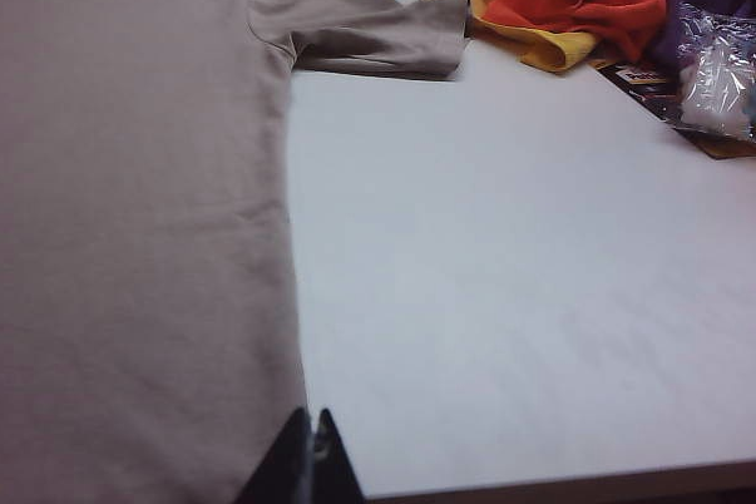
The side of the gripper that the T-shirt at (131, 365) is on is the left.
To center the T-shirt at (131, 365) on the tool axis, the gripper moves 8.6 centimetres to the left and 9.6 centimetres down.
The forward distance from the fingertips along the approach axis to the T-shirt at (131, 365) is 9.9 centimetres.
